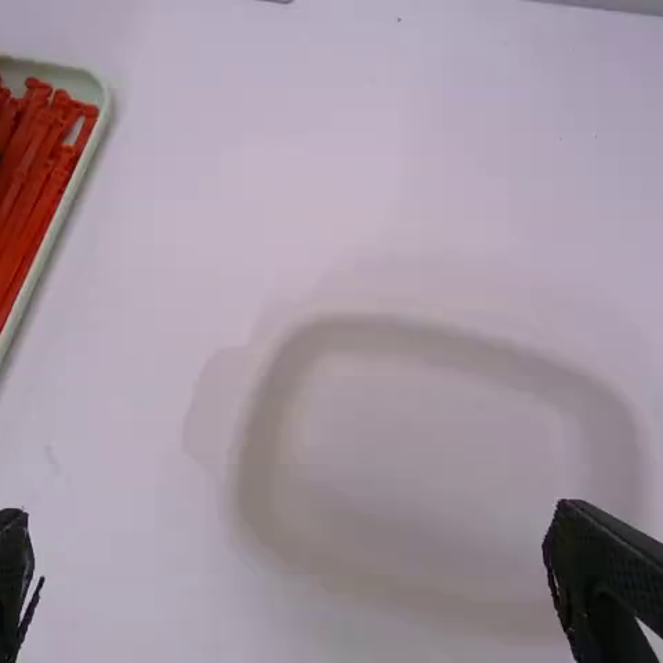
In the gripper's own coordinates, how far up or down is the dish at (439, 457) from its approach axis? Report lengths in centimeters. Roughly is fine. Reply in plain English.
The gripper should go 11 cm down.

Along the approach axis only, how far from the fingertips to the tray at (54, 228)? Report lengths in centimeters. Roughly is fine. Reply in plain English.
26 cm from the fingertips.

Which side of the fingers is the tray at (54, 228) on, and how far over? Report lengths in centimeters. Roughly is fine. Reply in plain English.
About 15 cm to the left, I think.

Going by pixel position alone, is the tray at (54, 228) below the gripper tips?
No.

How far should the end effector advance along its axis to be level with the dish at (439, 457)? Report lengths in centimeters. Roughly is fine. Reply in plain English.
Estimated 16 cm.

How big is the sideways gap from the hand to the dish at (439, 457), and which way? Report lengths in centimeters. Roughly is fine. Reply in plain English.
About 8 cm to the right.

